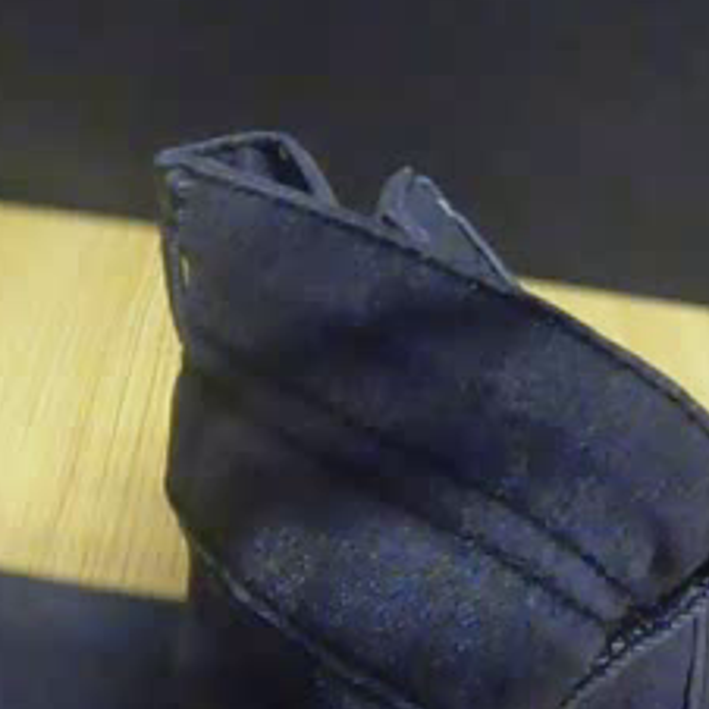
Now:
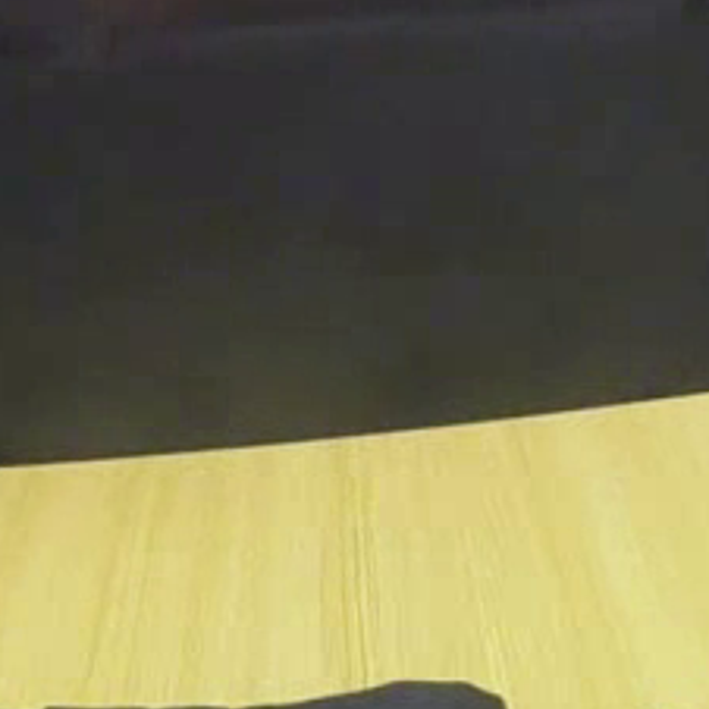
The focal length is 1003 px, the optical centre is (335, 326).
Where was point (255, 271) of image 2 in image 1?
[414, 25]
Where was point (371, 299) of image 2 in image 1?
[540, 102]
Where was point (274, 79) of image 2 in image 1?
out of view
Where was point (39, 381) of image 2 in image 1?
[61, 102]
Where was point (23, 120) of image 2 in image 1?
out of view
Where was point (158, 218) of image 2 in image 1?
out of view
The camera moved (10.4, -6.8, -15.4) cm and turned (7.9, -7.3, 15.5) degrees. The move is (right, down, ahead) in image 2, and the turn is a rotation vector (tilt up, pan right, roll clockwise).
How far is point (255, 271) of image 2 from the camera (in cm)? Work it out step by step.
Same point in image 1: (414, 25)
Lens distortion: too large to triangulate
Depth ≈ 60.0 cm
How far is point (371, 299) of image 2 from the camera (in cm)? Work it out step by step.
Same point in image 1: (540, 102)
Lens distortion: too large to triangulate
Depth ≈ 61.0 cm
